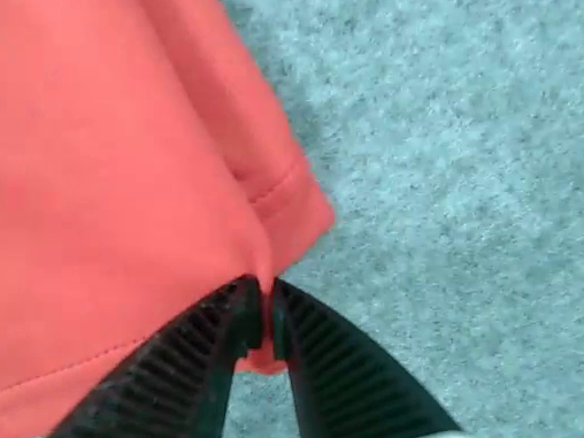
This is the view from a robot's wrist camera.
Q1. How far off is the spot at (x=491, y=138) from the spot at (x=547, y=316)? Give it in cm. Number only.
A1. 6.6

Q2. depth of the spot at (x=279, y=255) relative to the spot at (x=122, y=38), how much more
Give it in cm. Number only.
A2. 2.4

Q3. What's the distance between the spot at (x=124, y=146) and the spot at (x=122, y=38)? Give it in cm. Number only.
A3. 2.5

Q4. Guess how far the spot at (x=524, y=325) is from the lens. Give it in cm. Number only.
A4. 17.3

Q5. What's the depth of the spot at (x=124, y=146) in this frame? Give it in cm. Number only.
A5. 13.0

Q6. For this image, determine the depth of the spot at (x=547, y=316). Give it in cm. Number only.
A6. 17.3

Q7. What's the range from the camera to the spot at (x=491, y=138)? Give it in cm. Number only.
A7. 14.9

